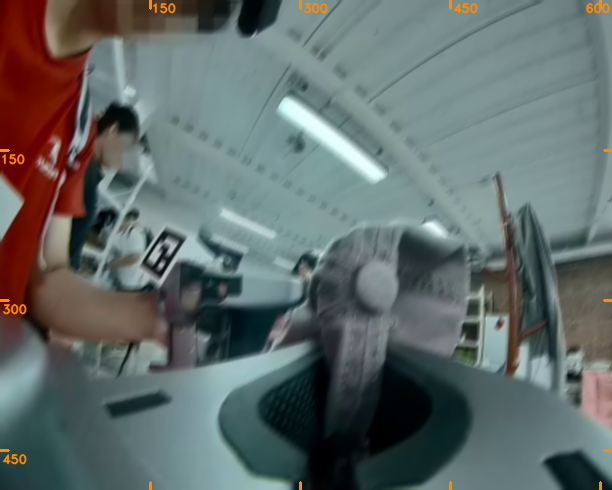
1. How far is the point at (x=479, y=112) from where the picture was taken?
The camera is 106.3 centimeters from the point at (x=479, y=112).
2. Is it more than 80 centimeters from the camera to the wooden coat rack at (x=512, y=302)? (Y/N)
N
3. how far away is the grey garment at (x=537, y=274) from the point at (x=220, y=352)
74.6 centimeters
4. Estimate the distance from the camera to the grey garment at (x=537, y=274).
The grey garment at (x=537, y=274) sits about 33.8 centimeters away.
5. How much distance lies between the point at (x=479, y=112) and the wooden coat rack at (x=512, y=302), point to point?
Around 167.0 centimeters.
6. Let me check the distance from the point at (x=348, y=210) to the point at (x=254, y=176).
Straight line: 155.8 centimeters.
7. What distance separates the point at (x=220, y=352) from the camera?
Estimated at 22.0 centimeters.
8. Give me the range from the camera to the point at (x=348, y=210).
Its depth is about 319.7 centimeters.
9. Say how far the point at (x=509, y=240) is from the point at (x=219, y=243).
Roughly 531.0 centimeters.
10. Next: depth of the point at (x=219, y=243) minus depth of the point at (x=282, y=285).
Around 477.8 centimeters deeper.
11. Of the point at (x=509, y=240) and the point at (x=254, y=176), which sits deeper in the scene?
I'd go with the point at (x=254, y=176).
